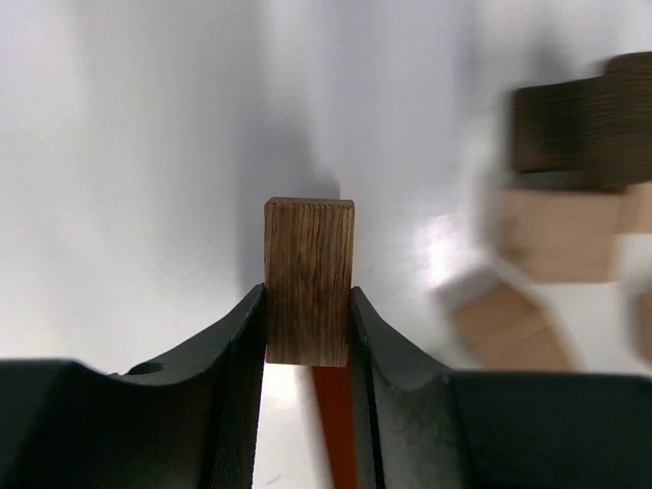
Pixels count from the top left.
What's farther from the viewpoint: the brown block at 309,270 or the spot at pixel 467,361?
spot at pixel 467,361

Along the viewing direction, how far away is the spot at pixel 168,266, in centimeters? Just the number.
16.0

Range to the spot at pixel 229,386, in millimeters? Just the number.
81

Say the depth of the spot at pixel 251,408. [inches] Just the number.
4.1

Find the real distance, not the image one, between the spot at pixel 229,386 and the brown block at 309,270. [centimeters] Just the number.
5.8

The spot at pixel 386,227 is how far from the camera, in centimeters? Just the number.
15.6

